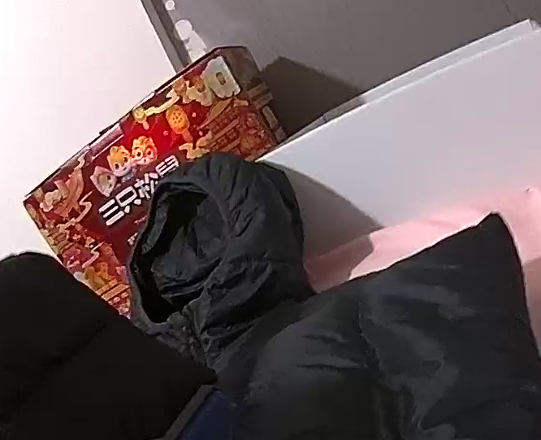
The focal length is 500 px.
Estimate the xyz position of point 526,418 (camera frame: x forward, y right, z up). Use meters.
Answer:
(0.163, 0.095, -0.077)

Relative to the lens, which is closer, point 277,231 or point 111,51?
point 277,231

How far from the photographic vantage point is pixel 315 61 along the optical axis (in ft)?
2.465

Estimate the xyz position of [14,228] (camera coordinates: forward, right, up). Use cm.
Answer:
(101.4, -58.1, -0.6)

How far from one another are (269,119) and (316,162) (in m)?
0.175

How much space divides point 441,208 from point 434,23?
0.360 m

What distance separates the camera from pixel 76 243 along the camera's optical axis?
72.2 cm

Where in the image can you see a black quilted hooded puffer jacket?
[404, 377]

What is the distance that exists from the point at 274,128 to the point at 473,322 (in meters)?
0.477

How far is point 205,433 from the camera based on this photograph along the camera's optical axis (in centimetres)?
10.2

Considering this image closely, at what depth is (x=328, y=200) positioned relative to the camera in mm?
516

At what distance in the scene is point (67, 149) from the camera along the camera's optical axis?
0.904 metres

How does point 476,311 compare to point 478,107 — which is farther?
point 478,107

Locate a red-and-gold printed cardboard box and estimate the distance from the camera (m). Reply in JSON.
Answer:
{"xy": [136, 182], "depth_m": 0.667}

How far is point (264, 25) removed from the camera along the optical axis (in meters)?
0.754

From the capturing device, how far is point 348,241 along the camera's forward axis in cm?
52.8

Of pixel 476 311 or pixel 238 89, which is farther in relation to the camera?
pixel 238 89

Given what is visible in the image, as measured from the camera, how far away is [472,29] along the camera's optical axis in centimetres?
66.2

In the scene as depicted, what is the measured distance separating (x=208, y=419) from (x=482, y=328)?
157 millimetres
